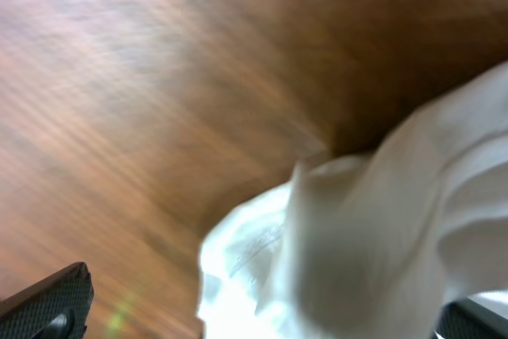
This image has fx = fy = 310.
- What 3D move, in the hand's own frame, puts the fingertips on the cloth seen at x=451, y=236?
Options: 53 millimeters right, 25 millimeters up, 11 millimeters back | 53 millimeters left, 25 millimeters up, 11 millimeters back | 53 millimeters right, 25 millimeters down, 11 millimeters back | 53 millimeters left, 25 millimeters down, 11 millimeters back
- 53 millimeters right, 25 millimeters up, 11 millimeters back
